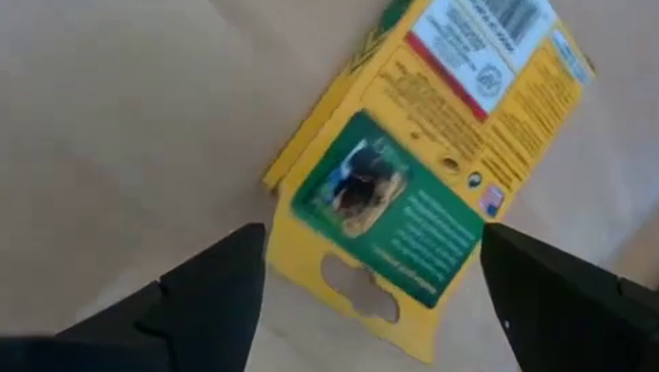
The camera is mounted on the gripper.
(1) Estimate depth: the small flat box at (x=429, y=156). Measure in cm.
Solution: 13.0 centimeters
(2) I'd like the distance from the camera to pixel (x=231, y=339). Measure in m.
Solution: 0.083 meters
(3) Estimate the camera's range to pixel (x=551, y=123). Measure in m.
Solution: 0.149 meters
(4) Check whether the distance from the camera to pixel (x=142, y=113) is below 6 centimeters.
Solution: no
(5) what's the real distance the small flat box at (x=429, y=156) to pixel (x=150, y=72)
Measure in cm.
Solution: 7.8 centimeters
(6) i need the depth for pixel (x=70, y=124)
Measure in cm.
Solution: 10.0 centimeters
